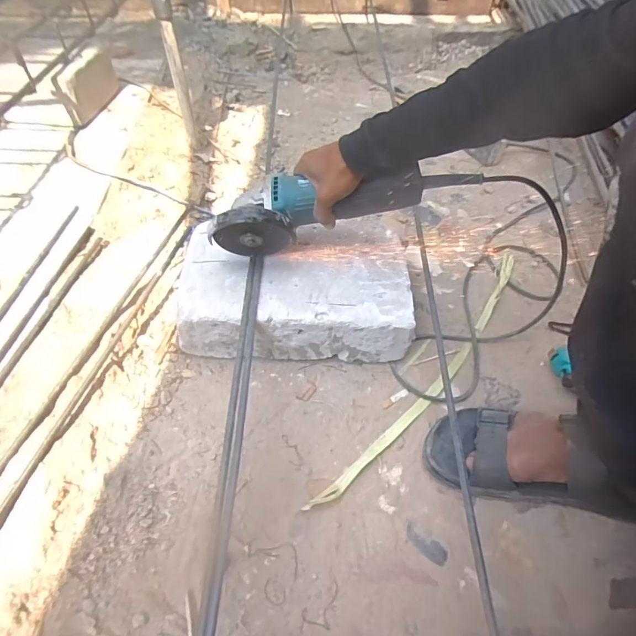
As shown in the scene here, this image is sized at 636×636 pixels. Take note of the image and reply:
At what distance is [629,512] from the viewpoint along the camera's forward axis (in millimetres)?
472

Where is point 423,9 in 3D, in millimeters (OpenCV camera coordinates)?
(344, -1008, 1363)

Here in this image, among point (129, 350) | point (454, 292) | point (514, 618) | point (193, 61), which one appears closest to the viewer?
point (514, 618)

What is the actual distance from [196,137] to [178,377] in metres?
0.612

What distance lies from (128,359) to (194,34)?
1.167 meters

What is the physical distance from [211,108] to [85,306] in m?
0.704

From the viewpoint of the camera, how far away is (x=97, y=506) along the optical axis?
45.4 cm

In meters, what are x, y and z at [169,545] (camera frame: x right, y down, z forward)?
(-0.161, 0.246, 0.451)

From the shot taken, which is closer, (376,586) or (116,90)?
(376,586)

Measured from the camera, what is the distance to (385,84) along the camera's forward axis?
3.993ft

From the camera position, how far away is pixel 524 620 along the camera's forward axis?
1.370 ft

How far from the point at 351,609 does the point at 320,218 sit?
0.431 m

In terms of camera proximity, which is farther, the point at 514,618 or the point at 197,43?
the point at 197,43

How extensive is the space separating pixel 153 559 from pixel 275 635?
0.148 m

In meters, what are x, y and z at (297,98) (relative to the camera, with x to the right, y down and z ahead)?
(-0.059, -0.628, 1.194)

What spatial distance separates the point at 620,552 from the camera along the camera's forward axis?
455mm

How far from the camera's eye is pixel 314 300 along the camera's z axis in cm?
55.4

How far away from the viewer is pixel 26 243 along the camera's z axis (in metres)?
0.666

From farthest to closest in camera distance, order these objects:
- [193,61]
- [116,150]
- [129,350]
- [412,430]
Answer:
1. [193,61]
2. [116,150]
3. [129,350]
4. [412,430]

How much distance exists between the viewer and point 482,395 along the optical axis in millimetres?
579

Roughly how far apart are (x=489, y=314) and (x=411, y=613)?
1.385ft

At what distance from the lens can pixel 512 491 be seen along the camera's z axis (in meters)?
0.477

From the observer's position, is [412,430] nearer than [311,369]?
Yes
